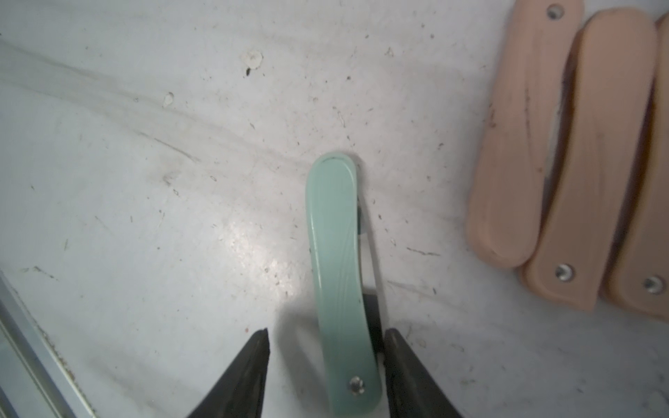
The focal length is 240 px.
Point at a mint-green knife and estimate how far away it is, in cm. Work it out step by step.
Location: (351, 372)
Edge pixels: (314, 287), (360, 281)
Apparent span = sqrt((360 - 314)**2 + (287 - 281)**2) = 46 px
True span ~ 1.8 cm
Depth = focal length * true span / apparent span = 240 * 1.8 / 46 = 9.4 cm
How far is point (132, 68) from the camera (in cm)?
12.8
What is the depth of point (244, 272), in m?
0.109
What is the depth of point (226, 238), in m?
0.112
